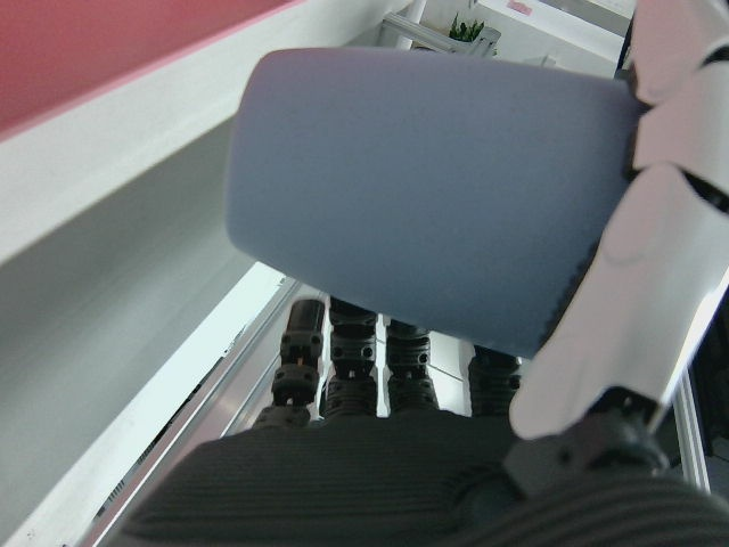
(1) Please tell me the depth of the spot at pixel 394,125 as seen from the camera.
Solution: 0.108 metres
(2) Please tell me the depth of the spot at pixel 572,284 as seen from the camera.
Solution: 0.107 metres
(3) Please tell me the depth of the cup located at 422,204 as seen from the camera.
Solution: 0.108 metres
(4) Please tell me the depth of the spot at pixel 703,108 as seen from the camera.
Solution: 0.069 metres
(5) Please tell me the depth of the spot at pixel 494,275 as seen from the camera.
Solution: 0.109 metres
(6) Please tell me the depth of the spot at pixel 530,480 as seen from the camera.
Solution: 0.072 metres
